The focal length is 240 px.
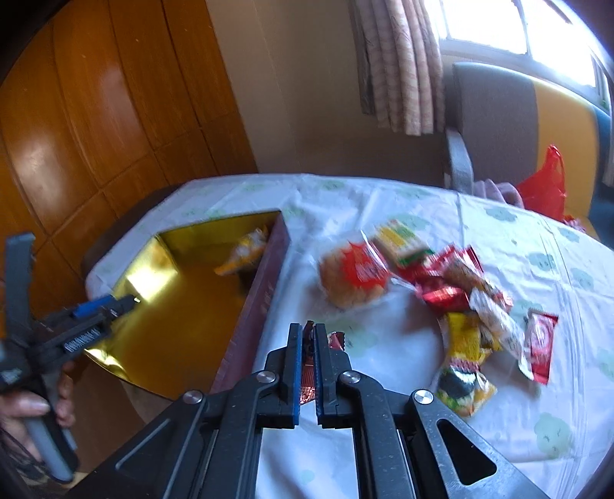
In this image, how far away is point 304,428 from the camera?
0.17 metres

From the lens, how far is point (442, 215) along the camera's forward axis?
1.110 feet

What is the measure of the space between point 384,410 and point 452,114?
1215mm

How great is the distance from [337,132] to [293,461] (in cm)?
151.9

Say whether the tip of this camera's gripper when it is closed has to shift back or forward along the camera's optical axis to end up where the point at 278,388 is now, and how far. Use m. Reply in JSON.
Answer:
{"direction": "back", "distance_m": 0.054}

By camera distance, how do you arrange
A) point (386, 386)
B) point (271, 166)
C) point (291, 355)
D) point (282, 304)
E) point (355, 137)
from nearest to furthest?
1. point (291, 355)
2. point (386, 386)
3. point (282, 304)
4. point (355, 137)
5. point (271, 166)

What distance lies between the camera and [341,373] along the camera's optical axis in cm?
7.8

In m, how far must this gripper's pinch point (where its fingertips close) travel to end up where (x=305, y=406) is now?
0.10

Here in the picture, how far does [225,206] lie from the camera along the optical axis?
0.51m

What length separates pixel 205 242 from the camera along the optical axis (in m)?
0.40

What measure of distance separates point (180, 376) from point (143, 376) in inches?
2.68

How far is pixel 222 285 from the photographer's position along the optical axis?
0.32m

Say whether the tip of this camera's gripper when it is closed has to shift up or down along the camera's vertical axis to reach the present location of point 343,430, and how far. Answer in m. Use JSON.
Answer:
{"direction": "down", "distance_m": 0.100}

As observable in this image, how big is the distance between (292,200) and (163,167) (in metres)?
1.17

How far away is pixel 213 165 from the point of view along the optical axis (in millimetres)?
1463

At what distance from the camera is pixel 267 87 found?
1.24 metres

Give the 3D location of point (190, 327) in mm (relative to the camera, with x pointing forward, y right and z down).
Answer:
(279, -152, 79)

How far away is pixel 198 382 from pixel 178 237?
0.28 meters

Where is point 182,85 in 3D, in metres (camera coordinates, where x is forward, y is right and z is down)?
(1.007, -0.781, -1.163)

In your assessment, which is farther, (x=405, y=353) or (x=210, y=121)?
(x=210, y=121)

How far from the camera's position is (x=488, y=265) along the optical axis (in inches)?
9.78

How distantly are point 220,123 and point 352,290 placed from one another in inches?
66.96

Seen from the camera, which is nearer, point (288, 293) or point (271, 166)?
point (288, 293)

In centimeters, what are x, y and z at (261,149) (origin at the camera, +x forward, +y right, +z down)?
(167.2, -35.0, -93.5)

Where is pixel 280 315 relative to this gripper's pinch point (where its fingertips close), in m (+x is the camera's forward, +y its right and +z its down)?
(0.129, -0.029, 0.016)

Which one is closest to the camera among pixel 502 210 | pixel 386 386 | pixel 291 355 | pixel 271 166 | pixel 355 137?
pixel 291 355
